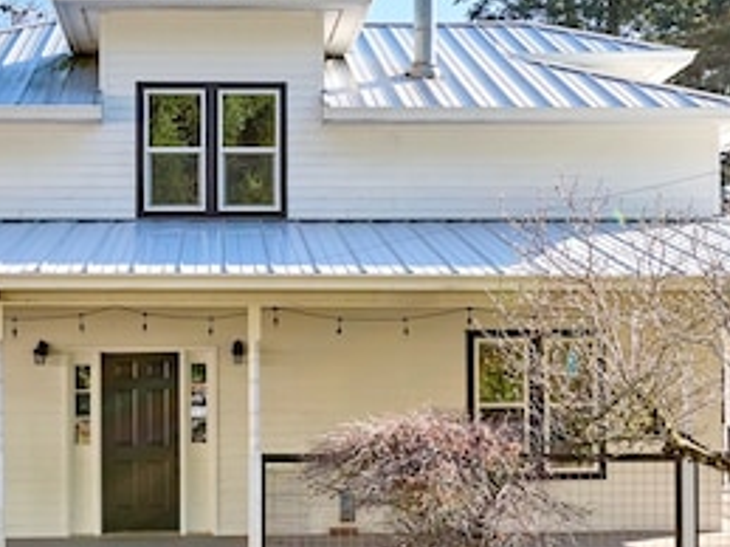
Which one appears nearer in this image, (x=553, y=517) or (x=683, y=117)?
(x=553, y=517)

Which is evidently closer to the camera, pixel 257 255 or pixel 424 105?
pixel 257 255

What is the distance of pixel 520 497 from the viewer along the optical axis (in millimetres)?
8266

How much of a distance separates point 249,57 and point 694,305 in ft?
21.8

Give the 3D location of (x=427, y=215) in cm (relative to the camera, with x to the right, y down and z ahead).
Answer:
(73, -69, 1305)

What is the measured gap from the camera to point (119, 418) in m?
12.1

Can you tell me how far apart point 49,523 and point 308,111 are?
5.73 m

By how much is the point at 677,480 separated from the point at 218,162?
6.43 meters

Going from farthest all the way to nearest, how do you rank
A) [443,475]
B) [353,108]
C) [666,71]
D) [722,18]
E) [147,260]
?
[722,18] → [666,71] → [353,108] → [147,260] → [443,475]

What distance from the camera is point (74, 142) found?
12678 millimetres

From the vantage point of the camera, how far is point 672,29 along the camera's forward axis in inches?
1073

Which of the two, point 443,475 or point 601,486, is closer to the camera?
point 443,475

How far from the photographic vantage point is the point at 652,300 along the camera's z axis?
831 cm

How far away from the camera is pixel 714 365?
399 inches

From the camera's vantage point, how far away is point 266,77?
1301cm

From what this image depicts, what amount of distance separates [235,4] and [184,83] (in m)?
1.11

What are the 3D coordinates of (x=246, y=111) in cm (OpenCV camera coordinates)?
(-146, -196, 1300)

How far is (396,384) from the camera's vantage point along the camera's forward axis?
1226 centimetres

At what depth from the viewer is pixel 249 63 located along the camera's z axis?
13013 mm

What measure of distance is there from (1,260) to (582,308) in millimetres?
5665

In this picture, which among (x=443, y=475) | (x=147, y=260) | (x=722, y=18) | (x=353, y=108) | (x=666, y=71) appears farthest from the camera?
(x=722, y=18)

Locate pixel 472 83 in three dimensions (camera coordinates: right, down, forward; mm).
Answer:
(1372, -2462, 14151)

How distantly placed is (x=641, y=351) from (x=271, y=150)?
20.7 feet
